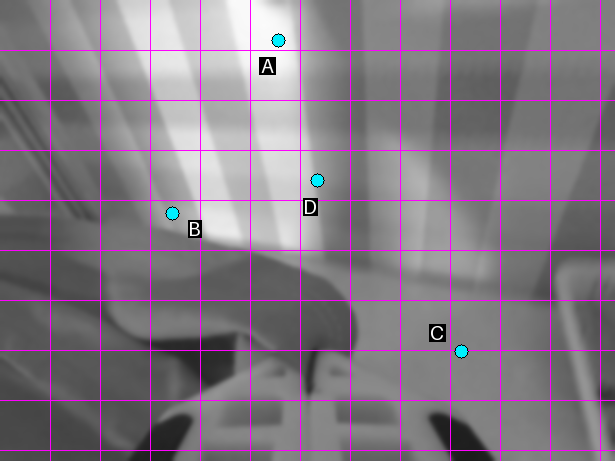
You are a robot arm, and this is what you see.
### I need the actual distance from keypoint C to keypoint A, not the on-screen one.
around 19.3 inches

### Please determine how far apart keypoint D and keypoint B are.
around 14.0 inches

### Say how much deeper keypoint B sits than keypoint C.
around 10.3 inches

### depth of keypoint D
around 23.8 inches

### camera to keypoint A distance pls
around 19.0 inches

